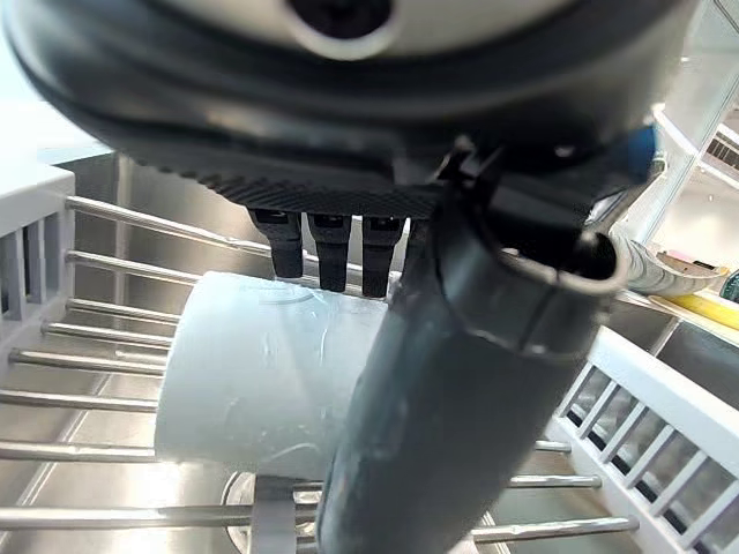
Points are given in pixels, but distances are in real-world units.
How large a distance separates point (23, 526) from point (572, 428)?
0.264m

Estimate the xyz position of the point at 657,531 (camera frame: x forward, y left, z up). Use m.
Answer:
(0.177, -0.139, -0.123)

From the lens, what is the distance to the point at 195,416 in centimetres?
10.7

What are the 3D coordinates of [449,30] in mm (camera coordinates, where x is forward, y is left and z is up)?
(42, -8, 31)

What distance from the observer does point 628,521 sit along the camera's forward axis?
187mm

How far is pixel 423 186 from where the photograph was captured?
62 mm

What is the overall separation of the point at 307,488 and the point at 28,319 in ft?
0.521

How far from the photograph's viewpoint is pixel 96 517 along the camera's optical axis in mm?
95

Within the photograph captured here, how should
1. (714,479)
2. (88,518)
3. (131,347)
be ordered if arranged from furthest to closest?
(131,347) → (714,479) → (88,518)

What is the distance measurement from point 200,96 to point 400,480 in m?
0.075

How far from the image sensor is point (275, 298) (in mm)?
126

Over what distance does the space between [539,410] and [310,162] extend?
0.058m

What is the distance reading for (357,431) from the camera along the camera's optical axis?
7.5 centimetres

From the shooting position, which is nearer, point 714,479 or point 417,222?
point 417,222

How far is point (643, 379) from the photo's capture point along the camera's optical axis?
21.2 cm

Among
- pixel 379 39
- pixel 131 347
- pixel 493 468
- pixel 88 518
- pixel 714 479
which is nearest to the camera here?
pixel 379 39

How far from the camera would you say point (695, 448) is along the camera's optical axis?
0.179 m

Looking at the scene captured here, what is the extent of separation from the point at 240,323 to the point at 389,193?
7.3cm

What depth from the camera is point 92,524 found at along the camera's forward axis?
0.310 feet

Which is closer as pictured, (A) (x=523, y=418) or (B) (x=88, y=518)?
(A) (x=523, y=418)

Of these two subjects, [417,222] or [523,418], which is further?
[417,222]

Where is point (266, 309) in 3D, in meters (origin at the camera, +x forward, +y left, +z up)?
(0.122, 0.041, -0.007)

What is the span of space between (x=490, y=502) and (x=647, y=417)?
0.186 m
